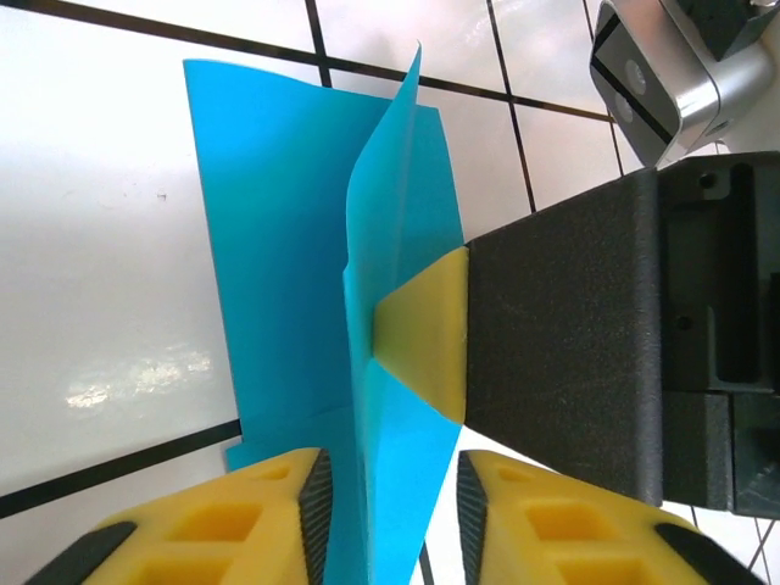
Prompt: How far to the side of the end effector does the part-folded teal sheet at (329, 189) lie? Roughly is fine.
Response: 2cm to the left, more or less.

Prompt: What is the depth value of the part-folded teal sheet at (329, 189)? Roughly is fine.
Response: It's 14cm away.

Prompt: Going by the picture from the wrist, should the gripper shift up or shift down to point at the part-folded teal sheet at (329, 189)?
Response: Up in the wrist-cam view.

